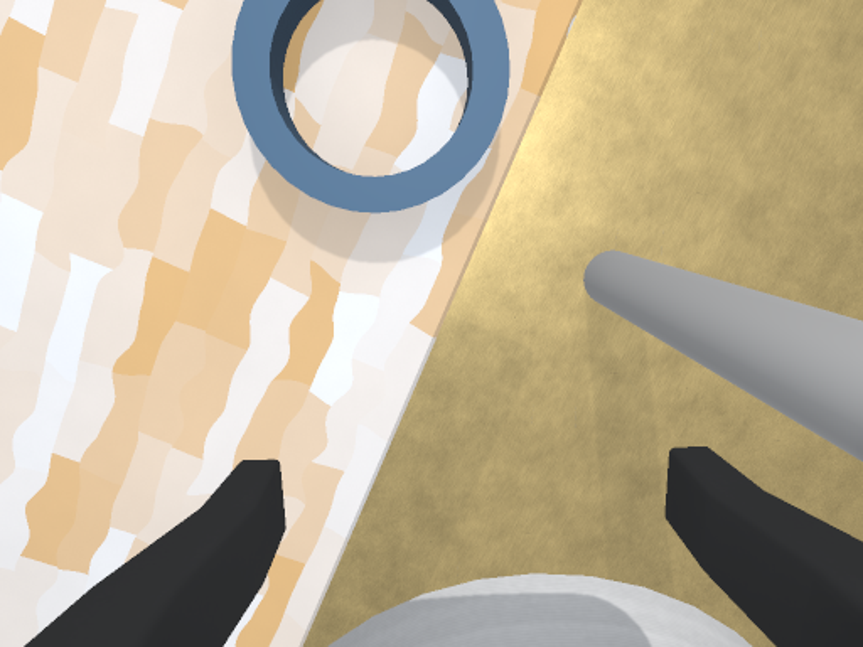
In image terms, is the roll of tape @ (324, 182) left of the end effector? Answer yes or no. yes
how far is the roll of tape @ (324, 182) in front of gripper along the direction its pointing 108mm
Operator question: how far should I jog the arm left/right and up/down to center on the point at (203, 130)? left by 104mm; up by 93mm
